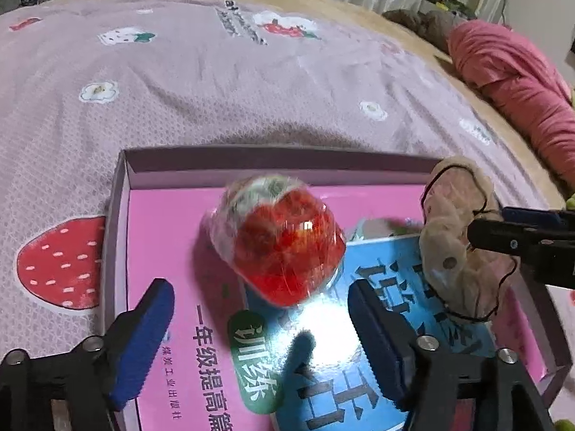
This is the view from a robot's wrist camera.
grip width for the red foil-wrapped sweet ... 6 cm.
